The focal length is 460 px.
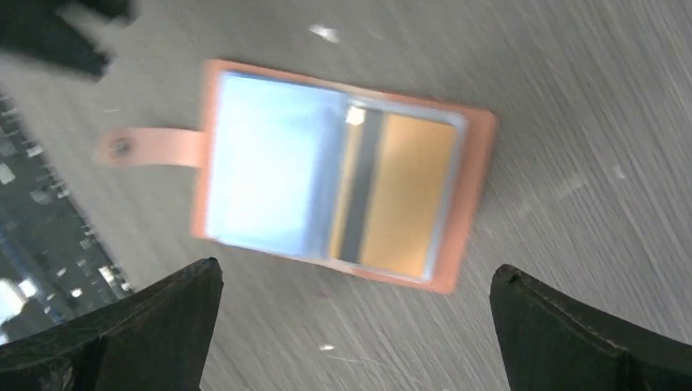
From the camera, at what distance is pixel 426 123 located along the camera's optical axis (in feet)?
0.774

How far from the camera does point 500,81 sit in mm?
238

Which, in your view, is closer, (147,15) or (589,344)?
(589,344)

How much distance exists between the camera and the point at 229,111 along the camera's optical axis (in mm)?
258

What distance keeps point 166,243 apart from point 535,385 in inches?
9.56

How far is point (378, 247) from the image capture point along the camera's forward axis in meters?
0.256

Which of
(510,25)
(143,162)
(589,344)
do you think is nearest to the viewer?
(589,344)

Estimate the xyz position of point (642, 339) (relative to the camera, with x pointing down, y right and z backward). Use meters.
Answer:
(0.027, 0.055, -0.082)

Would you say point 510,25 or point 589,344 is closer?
point 589,344

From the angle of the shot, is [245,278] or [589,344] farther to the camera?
[245,278]

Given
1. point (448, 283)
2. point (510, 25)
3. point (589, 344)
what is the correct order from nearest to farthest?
1. point (589, 344)
2. point (510, 25)
3. point (448, 283)

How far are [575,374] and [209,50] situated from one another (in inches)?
9.55

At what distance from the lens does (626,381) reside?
2.81 inches

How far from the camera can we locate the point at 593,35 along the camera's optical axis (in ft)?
0.741

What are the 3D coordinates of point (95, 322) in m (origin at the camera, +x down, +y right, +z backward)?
(0.026, -0.051, -0.095)

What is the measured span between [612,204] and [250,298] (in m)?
0.215

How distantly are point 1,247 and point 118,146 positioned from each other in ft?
0.375

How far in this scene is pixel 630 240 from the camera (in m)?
0.241

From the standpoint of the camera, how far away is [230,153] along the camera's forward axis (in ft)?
0.864

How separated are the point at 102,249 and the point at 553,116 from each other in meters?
0.282

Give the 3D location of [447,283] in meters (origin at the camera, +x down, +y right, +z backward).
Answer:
(0.050, 0.058, -0.260)

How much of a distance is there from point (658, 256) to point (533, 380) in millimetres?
178

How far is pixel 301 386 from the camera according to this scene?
0.967ft
